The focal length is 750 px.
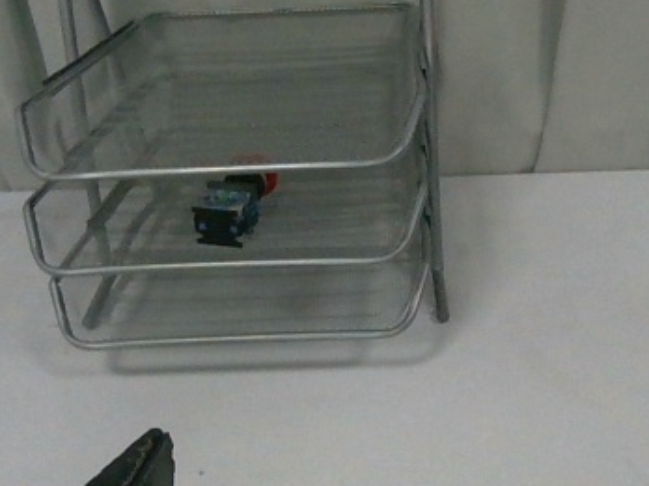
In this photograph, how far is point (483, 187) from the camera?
2.385 feet

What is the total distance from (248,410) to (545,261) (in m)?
0.28

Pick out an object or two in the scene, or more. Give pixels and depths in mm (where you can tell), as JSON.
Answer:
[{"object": "button", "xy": [230, 207], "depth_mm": 553}, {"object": "rack", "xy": [237, 164]}]

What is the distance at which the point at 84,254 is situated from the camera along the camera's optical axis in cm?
58.8

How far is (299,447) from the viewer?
454 mm

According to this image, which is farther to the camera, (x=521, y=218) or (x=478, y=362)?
(x=521, y=218)

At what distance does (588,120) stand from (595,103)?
0.060 feet

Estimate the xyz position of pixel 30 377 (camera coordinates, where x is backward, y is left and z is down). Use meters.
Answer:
(-0.539, 0.206, 0.095)

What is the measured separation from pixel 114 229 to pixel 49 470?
0.851 feet

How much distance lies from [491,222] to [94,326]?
349 millimetres

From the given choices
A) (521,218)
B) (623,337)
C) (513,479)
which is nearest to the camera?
(513,479)

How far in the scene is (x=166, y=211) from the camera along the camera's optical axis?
71.1 centimetres

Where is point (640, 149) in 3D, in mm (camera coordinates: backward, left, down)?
(-727, -319, -94)

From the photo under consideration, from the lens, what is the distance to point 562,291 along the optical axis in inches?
22.44

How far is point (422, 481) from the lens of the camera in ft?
1.39

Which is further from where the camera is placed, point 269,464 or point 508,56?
point 508,56

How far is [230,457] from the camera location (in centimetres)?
45.2

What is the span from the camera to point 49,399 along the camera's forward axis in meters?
0.52
